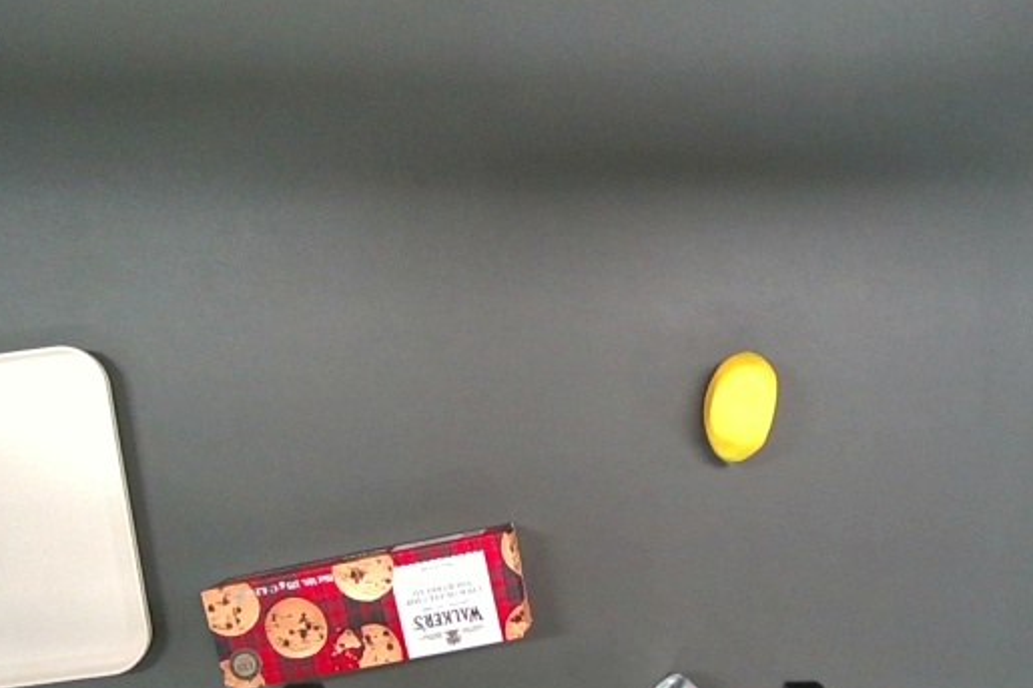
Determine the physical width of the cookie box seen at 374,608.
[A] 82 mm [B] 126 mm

A

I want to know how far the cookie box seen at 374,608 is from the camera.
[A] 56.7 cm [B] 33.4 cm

A

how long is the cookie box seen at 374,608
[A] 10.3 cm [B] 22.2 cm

B

